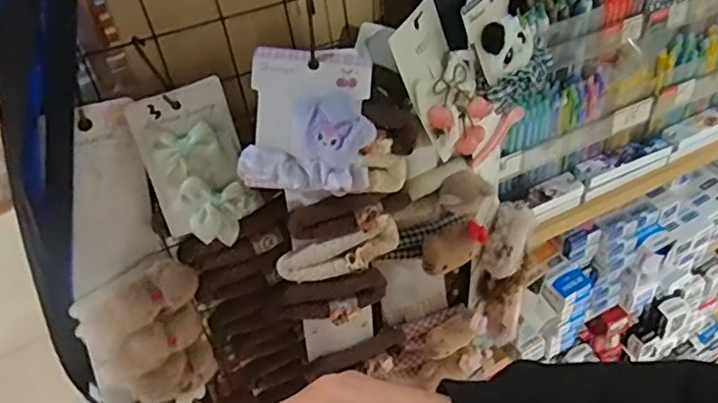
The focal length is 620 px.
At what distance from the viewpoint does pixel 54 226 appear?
42.0 centimetres

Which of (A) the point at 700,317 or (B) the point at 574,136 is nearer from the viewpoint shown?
(B) the point at 574,136

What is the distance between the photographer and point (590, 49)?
719mm

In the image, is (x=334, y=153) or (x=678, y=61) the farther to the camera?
(x=678, y=61)

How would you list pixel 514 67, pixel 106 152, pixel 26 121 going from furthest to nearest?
pixel 514 67
pixel 106 152
pixel 26 121

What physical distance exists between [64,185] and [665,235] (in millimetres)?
777

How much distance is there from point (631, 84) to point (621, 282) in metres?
0.33

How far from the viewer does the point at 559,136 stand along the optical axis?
743 millimetres

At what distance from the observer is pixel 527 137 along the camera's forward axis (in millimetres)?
704

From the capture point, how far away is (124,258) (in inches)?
17.96

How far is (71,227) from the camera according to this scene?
0.42 m

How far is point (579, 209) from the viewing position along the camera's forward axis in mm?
812

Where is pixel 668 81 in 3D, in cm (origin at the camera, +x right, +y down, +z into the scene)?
(40.6, -15.8, 77.0)

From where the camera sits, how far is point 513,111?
1.941 feet

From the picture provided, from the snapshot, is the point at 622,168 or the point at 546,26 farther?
the point at 622,168

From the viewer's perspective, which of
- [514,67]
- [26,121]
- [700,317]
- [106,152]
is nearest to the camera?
[26,121]

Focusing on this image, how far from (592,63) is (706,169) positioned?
41.9cm

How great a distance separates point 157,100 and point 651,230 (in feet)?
2.38

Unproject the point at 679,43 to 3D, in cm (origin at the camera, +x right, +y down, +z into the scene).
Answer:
(43.0, -21.2, 78.4)

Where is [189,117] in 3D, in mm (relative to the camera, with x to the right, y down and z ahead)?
(-113, -57, 429)

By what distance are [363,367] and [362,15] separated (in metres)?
0.32

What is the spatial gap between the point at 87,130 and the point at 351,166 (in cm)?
16.8

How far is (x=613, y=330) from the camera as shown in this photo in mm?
1046
